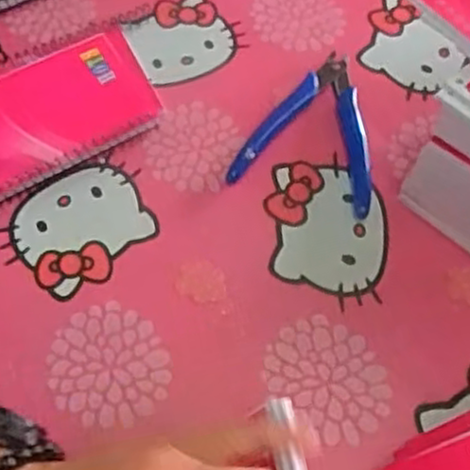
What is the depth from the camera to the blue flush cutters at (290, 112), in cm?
45.8
